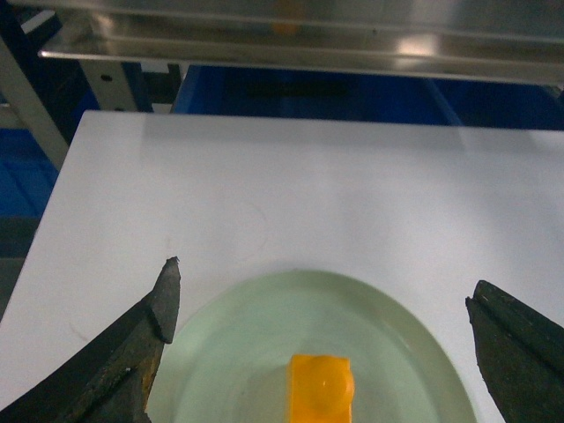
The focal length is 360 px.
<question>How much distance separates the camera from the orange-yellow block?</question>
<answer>approximately 167mm</answer>
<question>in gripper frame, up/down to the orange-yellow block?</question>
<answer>down by 80mm</answer>
